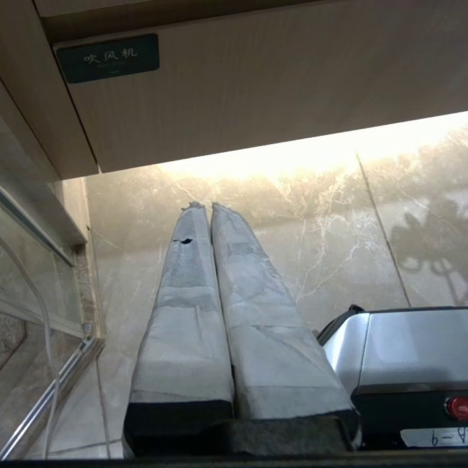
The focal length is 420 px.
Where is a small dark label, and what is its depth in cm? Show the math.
Position in the image: (106, 57)
Edges: (60, 67), (159, 51)
Size in pixels = √((159 - 60)² + (67 - 51)²) = 100 px
True size ≈ 9.0 cm
Distance from the camera = focal length × true size / size in pixels = 420 × 9.0 / 100 = 37.8 cm
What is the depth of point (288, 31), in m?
0.395
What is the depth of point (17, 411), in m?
0.599
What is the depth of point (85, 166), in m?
0.559
